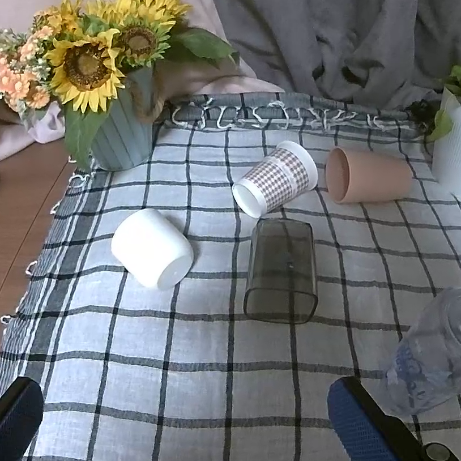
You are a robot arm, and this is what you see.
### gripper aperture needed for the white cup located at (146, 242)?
0.084 m

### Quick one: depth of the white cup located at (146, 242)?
Roughly 0.334 m.

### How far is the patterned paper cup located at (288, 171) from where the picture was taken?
About 0.386 m.

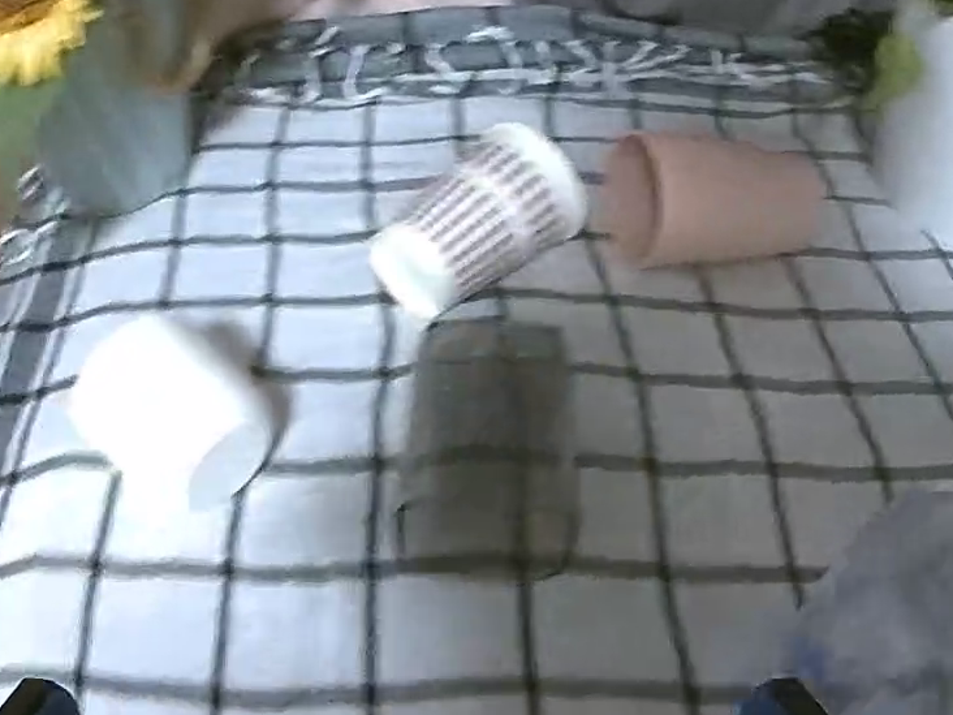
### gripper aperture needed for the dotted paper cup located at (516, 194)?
0.059 m

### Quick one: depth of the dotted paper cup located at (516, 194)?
Roughly 0.371 m.

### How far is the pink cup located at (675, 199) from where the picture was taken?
About 0.362 m.

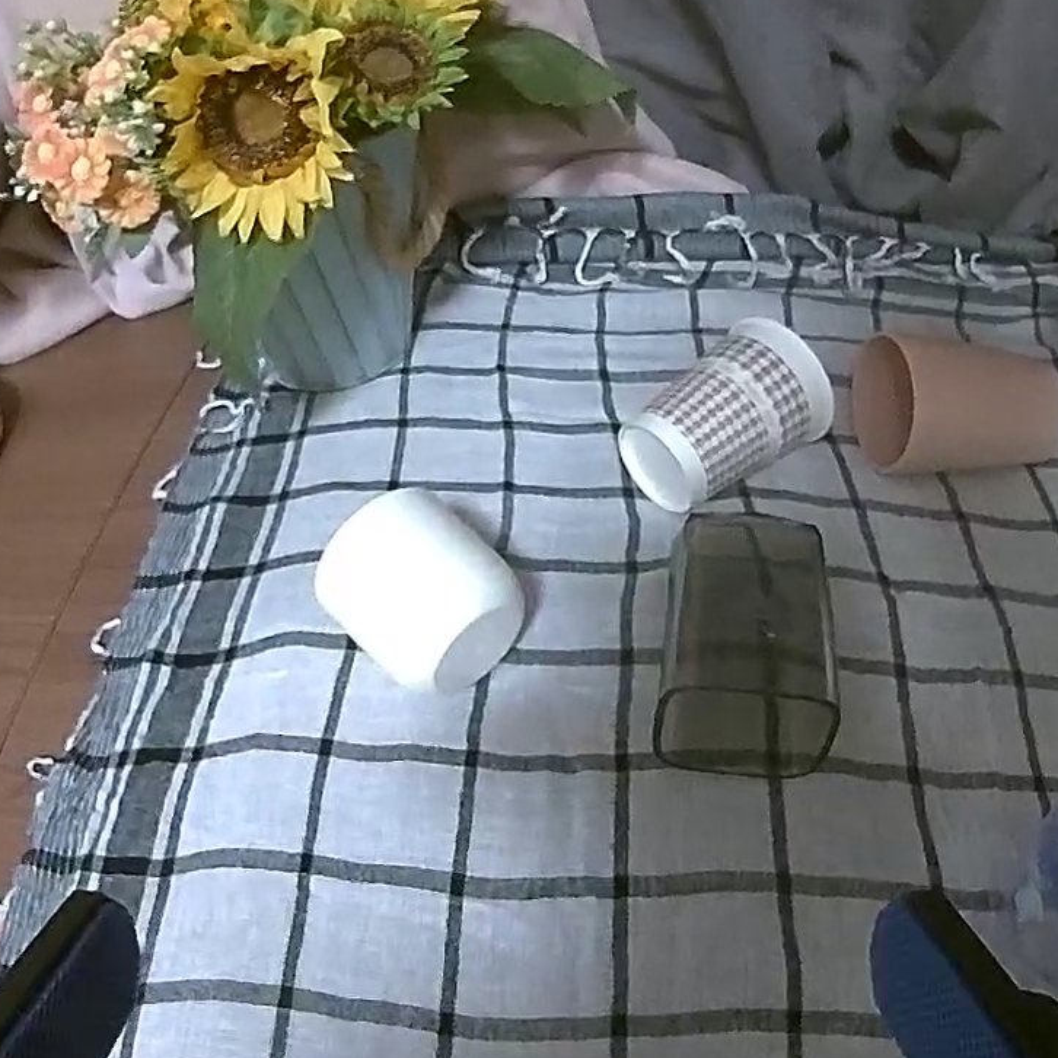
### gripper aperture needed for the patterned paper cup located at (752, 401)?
0.058 m

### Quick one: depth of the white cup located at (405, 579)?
Roughly 0.340 m.

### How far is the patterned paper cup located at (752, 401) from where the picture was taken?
About 0.399 m.

